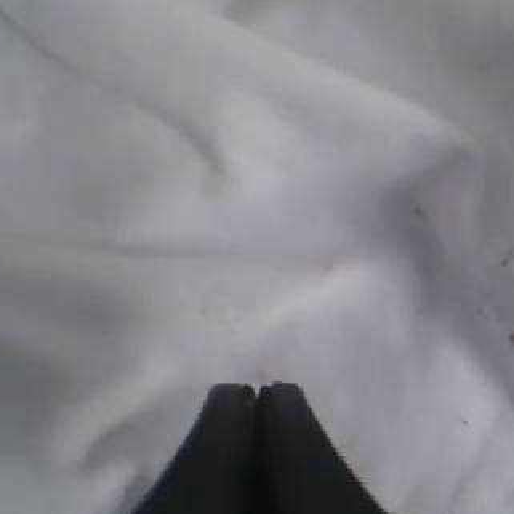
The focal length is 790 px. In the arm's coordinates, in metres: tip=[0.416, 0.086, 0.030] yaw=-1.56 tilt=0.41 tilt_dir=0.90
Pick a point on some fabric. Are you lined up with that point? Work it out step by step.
Fabric: at (112, 143)
Where the gripper would land: (334, 339)
Error right in the picture ≈ -0.058 m
Error up in the picture ≈ 0.044 m
Picture right, in the arm's axes = (cos(yaw), sin(yaw)) = (cos(-1.56), sin(-1.56)) = (0.011, -1.000)
Picture up, in the arm's axes = (-sin(yaw), cos(yaw)) = (1.000, 0.011)
Move = error right × picture right + error up × picture up = -0.058 × (0.011, -1.000) + 0.044 × (1.000, 0.011) = (0.043, 0.058) m
Target = tip + move = (0.416, 0.086) + (0.043, 0.058) = (0.459, 0.144) m
Distance to move = √(0.043² + 0.058²) = 0.072 m
Lined up (within 0.02 m)? 0.072 ≥ 0.02, so no
